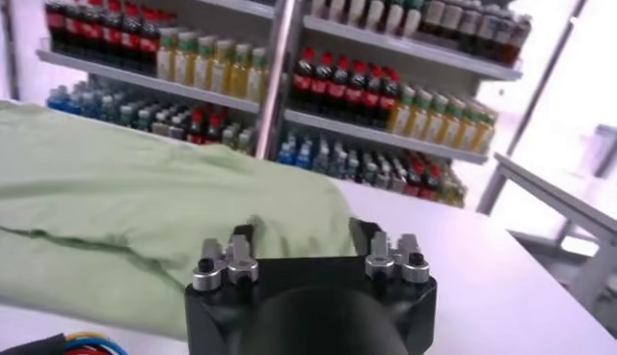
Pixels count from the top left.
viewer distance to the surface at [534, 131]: 1918 mm
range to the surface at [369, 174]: 1384 mm
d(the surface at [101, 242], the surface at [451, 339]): 314 mm
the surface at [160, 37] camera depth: 1256 mm
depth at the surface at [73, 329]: 201 mm
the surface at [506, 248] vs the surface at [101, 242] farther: the surface at [506, 248]
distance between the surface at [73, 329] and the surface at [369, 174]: 1255 mm
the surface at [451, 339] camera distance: 271 mm
